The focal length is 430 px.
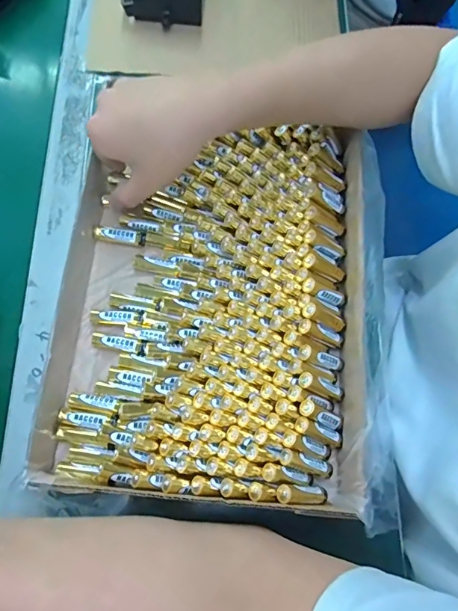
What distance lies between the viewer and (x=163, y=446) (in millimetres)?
335

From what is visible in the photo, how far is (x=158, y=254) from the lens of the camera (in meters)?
0.420

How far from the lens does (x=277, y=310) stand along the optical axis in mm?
380

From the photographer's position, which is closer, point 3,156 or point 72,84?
point 72,84

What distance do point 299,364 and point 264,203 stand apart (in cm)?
15.8

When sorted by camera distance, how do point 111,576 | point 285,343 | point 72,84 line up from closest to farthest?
point 111,576, point 285,343, point 72,84

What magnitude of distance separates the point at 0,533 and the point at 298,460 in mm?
215

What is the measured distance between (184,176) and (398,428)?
0.315 m

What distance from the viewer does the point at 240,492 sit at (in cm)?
32.9

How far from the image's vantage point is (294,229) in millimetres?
406

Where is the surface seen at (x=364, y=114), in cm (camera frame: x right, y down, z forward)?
(12.8, -18.1, 41.8)

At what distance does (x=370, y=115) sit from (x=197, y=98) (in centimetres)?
17.9

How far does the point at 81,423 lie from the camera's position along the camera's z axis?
0.354 meters

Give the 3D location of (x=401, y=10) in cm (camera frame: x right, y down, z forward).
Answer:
(30.2, -51.7, 77.8)

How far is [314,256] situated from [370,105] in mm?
155

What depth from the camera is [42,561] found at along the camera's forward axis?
246 mm

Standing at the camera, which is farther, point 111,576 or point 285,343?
point 285,343

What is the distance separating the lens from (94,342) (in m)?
0.380

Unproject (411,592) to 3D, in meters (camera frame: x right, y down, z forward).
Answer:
(0.103, 0.163, 0.240)

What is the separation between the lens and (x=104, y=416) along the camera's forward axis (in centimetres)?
35.7

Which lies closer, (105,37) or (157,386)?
(157,386)

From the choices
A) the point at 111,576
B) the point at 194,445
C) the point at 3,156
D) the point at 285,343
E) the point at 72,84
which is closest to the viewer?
the point at 111,576

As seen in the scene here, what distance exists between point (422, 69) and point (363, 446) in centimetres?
33.3
